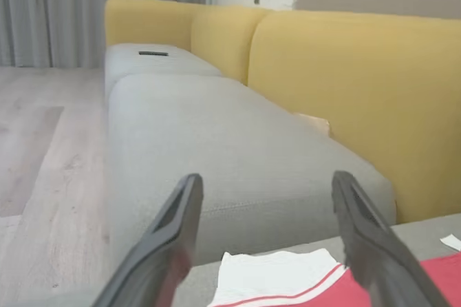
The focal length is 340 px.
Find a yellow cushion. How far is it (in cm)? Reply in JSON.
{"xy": [428, 88], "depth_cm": 69.8}
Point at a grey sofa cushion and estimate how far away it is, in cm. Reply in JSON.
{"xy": [193, 122], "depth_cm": 83.3}
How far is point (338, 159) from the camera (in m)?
0.77
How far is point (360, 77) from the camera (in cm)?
88.5
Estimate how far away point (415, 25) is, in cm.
79.2
